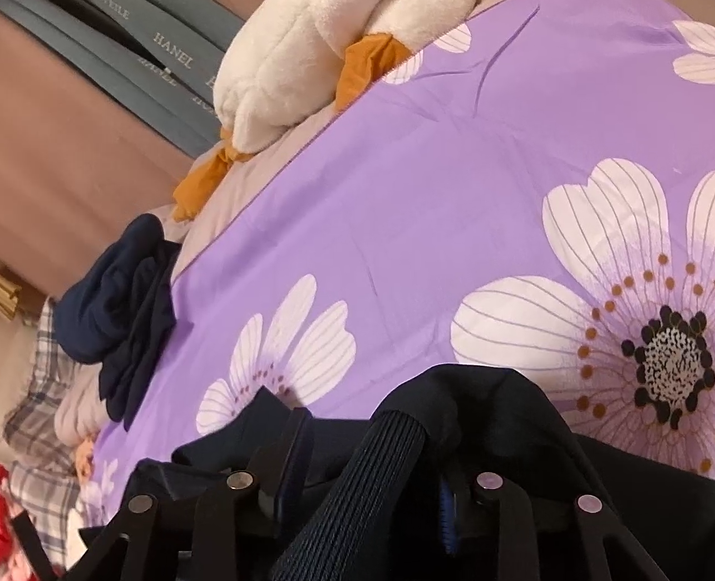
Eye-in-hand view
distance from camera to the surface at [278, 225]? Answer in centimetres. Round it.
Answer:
38 cm
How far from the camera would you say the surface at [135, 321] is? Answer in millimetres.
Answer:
435 mm
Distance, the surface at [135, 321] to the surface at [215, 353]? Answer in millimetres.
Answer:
177 mm
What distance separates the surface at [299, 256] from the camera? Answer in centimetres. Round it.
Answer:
35 cm
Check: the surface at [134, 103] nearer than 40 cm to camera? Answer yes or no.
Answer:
no
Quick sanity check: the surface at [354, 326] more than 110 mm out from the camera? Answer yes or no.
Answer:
yes
